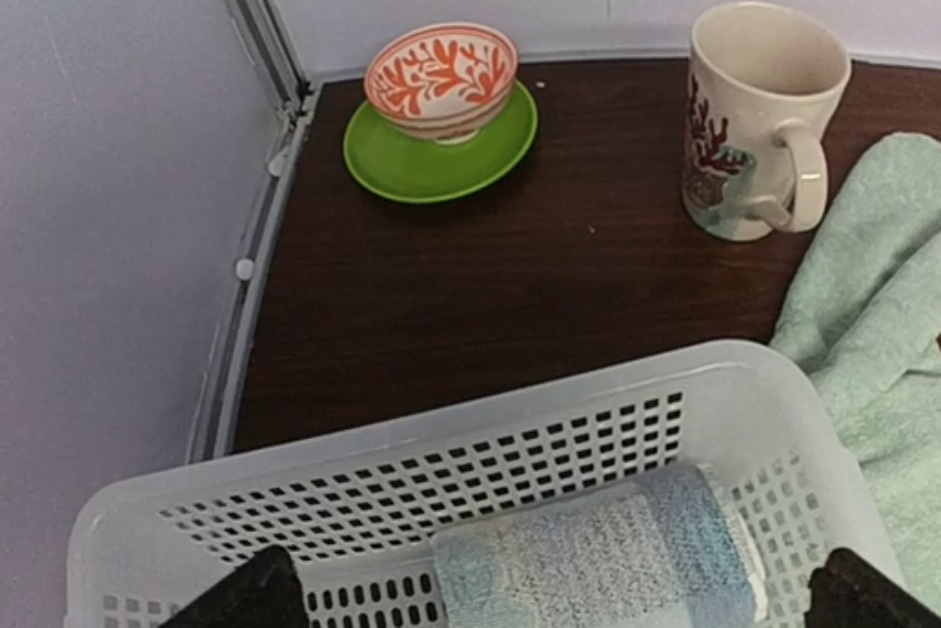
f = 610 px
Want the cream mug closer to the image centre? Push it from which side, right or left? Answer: right
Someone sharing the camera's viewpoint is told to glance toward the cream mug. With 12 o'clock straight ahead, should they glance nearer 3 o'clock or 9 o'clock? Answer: 3 o'clock
